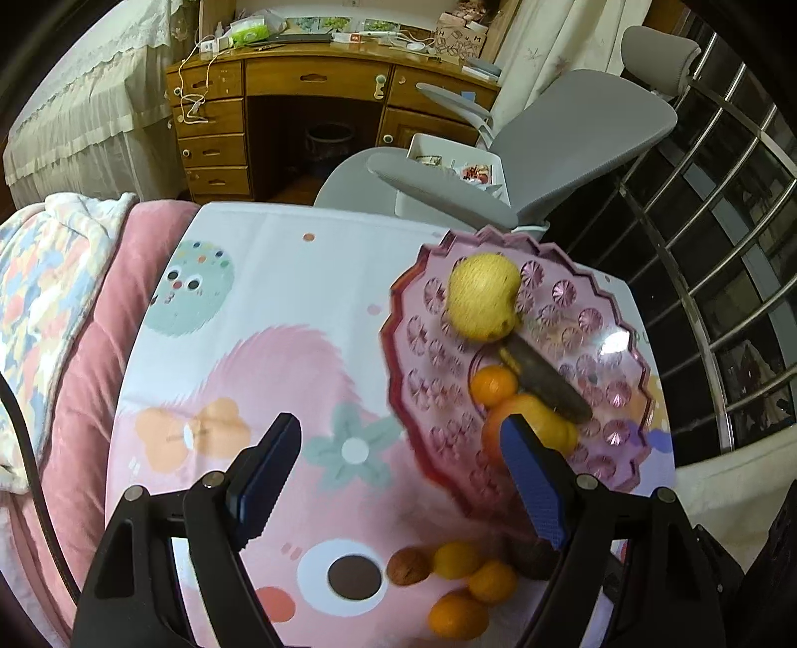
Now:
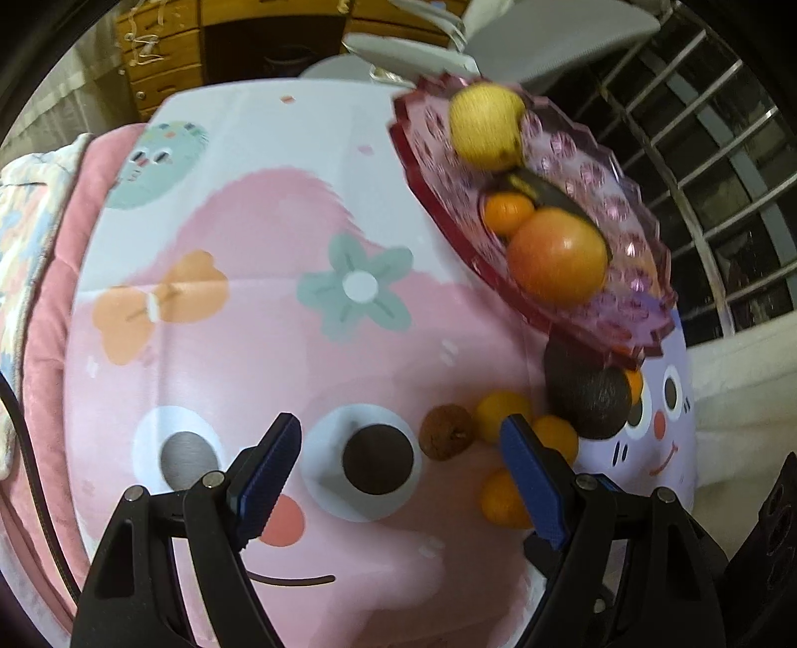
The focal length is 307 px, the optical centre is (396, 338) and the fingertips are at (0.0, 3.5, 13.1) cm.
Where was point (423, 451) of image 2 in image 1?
[389, 578]
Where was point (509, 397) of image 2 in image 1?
[461, 548]
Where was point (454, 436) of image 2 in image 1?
[409, 575]
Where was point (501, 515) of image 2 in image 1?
[447, 630]
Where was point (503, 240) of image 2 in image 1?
[487, 409]
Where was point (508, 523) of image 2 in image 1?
[454, 636]
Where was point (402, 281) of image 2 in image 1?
[389, 448]
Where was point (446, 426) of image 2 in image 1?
[405, 566]
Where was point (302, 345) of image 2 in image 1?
[304, 493]
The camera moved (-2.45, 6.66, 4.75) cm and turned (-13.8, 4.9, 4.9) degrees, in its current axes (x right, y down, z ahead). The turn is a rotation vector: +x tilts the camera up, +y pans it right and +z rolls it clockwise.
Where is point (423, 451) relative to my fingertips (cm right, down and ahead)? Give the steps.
Match in image 1: (389, 578)
Lens distortion: noticeable, but triangulation still works here
Corrected for the turn = (389, 578) rotated by (13.8, -4.9, -4.9) degrees = (380, 477)
Disparity in x = 380 - 423 = -43 px
Pixels from centre = 380 - 396 = -16 px
Depth = (focal length · move right - pixels from centre · move ahead) / disparity = (307 · (-2.45) - (-16) · 4.75) / (-43) = (-752.15 - (-76)) / (-43) = -676.15 / (-43) = 15.7 cm
Right of the camera ≈ 1.4 cm
Down from the camera ≈ 6.1 cm
From the fingertips = (right, down, depth) - fingertips = (1.4, 6.1, 15.7) - (0.0, 3.5, 13.1) = (1.4, 2.6, 2.6) cm
Between the fingers? no
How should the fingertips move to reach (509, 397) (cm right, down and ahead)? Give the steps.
Match in image 1: (461, 548)
Lens distortion: too large to triangulate
Depth ≈ 16.8 cm
Right of the camera ≈ 6.6 cm
Down from the camera ≈ 3.4 cm
From the fingertips = (right, down, depth) - fingertips = (6.6, 3.4, 16.8) - (0.0, 3.5, 13.1) = (6.6, -0.1, 3.7) cm
Between the fingers? no
